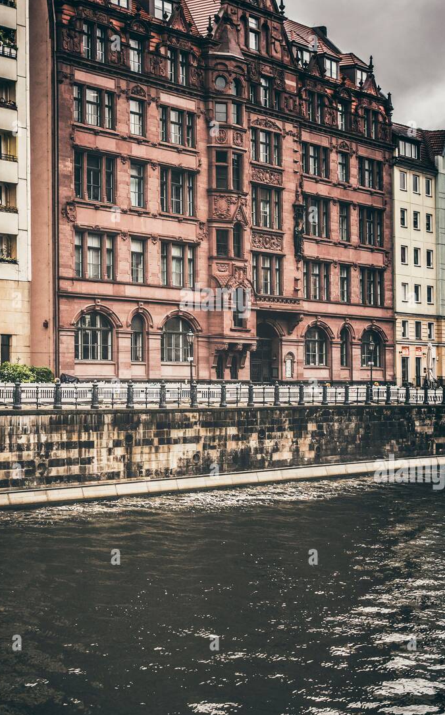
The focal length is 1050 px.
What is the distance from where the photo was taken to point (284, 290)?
234ft

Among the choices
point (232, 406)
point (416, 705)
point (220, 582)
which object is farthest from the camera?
point (232, 406)

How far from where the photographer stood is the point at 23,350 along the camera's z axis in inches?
2207

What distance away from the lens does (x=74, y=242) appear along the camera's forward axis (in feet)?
189

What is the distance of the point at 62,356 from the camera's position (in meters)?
56.2

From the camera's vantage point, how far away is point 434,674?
20.0 m

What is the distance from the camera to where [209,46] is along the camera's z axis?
65468mm

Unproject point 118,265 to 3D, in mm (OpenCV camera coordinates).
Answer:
(-5980, -5244, 59911)

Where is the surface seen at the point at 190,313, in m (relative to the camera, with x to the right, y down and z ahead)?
(-1.96, -2.71, 64.32)

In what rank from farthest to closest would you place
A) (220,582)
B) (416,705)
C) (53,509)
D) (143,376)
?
1. (143,376)
2. (53,509)
3. (220,582)
4. (416,705)

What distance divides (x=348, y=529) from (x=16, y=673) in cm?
1806

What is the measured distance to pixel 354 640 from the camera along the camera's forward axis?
22.0m

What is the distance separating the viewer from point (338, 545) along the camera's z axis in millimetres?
32618

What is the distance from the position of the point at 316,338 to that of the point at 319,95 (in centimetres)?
1792

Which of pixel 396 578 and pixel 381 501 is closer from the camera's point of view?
pixel 396 578

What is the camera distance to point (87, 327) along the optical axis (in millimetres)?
58332

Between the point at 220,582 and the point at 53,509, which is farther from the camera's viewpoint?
the point at 53,509

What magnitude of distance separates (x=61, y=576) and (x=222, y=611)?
508 cm

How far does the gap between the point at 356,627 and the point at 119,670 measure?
5.79 metres

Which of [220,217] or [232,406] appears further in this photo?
[220,217]

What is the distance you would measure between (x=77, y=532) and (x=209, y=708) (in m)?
16.2

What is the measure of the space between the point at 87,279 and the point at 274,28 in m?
24.6

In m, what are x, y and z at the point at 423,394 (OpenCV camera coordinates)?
(12.45, 2.28, 65.04)
